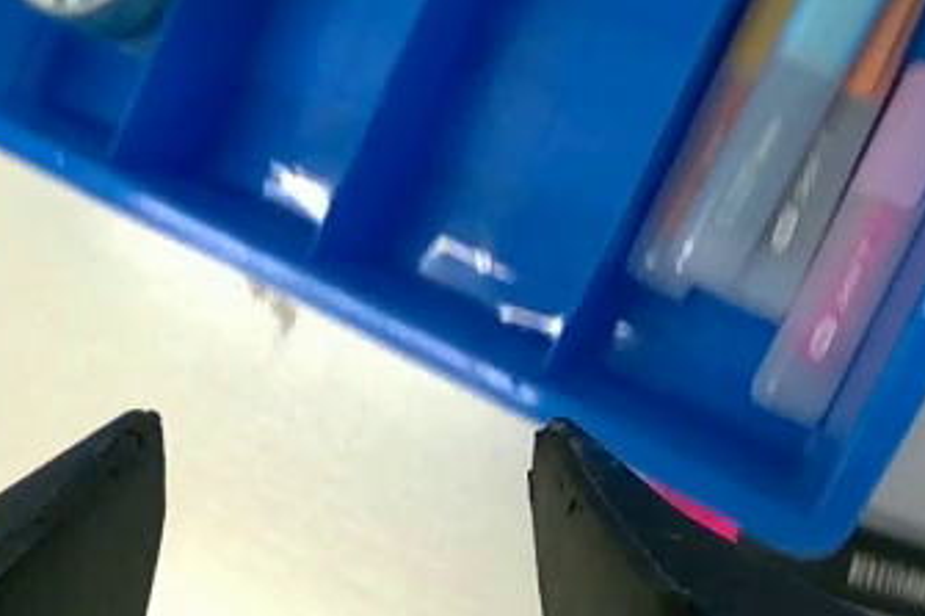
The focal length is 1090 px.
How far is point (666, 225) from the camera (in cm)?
34.9
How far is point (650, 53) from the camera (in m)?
0.370
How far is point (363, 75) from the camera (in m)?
0.401
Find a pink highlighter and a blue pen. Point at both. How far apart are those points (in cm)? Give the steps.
Pink highlighter: at (923, 125), depth ≈ 32.8 cm
Blue pen: at (824, 31), depth ≈ 32.1 cm
Gap across the image ≈ 4.3 cm
Depth gap = 32.8 − 32.1 = 0.7 cm
Straight-line distance = √(gap across the image² + depth gap²) = √(4.3² + 0.7²) = 4.4 cm
